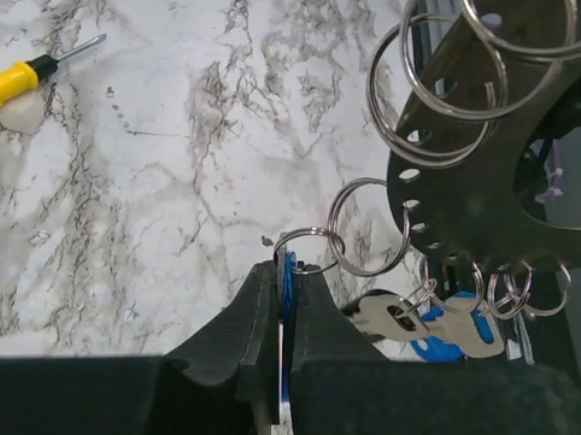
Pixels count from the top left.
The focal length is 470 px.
(1) Please tell me the depth of the spot at pixel (x=106, y=165) as seen from the camera. Round it.
Solution: 32cm.
(2) Please tell me the depth of the spot at pixel (x=188, y=313) as seen from the camera. Round it.
Solution: 29cm.
(3) Please tell me the depth of the spot at pixel (x=77, y=113) as seen from the camera. Round it.
Solution: 33cm.
(4) Please tell me the depth of the spot at pixel (x=530, y=335) as seen from the camera. Round it.
Solution: 39cm.
